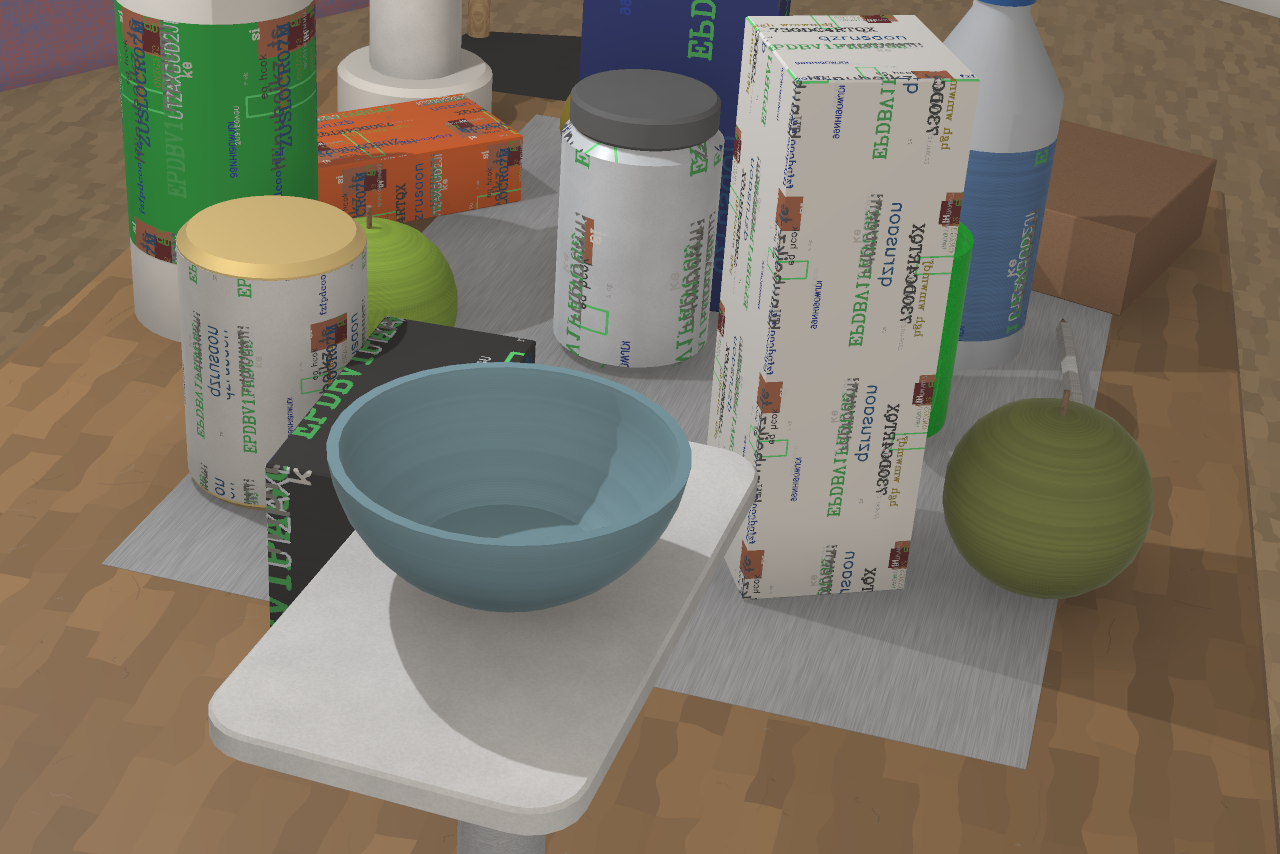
How far from the camera would you say the jar near (637, 219) is?
It's roughly 90.6 cm from the lens.
which one is more distant the bowl near (508, 481) or the can near (263, 329)
Probably the can.
Relative to the camera, is the box near (836, 291) nearer than the surface at (1175, 154)? Answer yes or no.
Yes
Camera distance of the surface at (41, 727)?
The depth is 69.8 cm.
